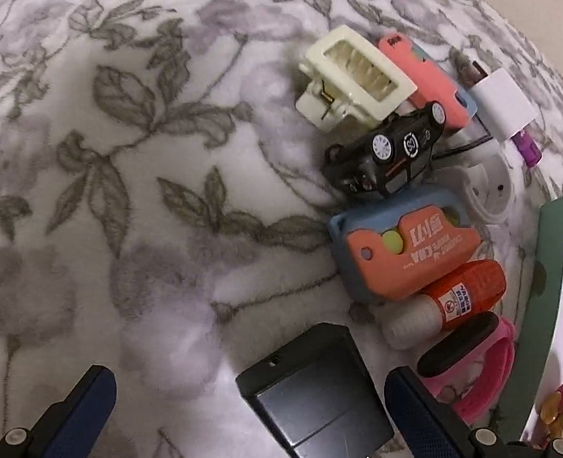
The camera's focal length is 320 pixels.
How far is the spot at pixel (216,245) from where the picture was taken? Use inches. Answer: 5 in
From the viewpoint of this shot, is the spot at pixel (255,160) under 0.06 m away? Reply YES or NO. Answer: NO
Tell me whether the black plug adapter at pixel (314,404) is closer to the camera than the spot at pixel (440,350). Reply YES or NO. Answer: YES
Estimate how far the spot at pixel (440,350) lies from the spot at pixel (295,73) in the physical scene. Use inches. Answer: 6 in
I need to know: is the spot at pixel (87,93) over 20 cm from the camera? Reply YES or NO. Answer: NO
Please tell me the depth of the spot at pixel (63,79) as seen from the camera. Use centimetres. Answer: 14 cm
